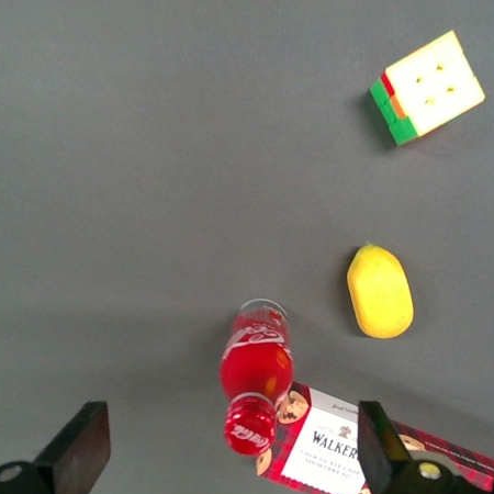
depth of the coke bottle seen at x=256, y=374: 272mm
the coke bottle seen at x=256, y=374 left-right offset: Right by 10mm
